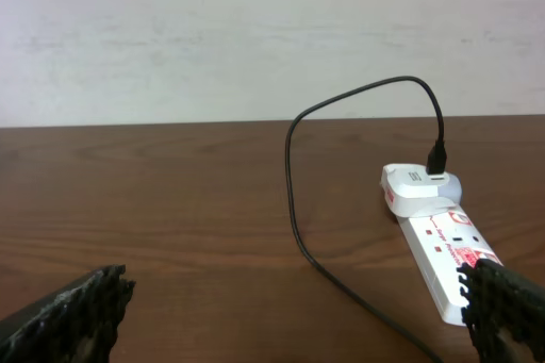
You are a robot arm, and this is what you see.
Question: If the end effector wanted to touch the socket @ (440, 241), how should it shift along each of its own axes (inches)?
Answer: 5.1 to the right, then 4.3 down, then 6.8 forward

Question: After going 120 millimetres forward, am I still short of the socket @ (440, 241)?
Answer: yes

